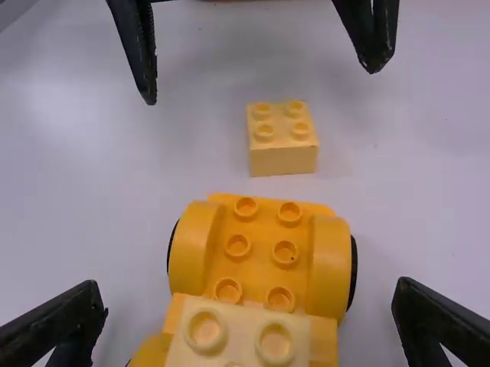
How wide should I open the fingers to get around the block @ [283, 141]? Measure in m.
0.032m
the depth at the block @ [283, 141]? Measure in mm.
140mm
